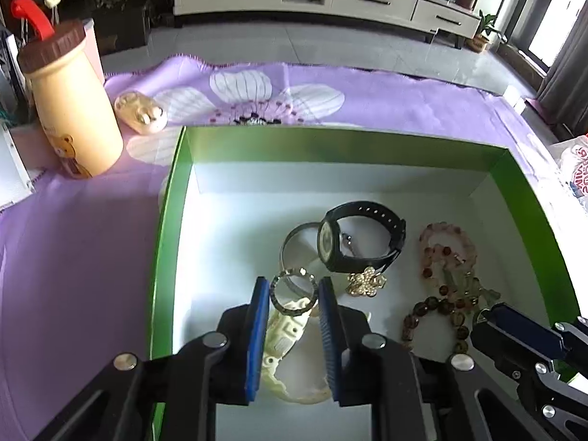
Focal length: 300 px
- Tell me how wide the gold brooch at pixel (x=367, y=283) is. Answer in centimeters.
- 2.6 centimeters.
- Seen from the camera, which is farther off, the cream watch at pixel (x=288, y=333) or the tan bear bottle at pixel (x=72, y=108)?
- The tan bear bottle.
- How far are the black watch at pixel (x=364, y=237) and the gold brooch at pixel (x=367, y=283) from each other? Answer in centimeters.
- 4.7 centimeters.
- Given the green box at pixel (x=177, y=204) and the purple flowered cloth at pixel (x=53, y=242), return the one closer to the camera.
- The green box.
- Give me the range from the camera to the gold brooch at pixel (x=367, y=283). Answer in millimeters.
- 191 millimeters.
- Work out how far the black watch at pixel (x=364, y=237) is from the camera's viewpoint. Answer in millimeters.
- 228 millimeters.
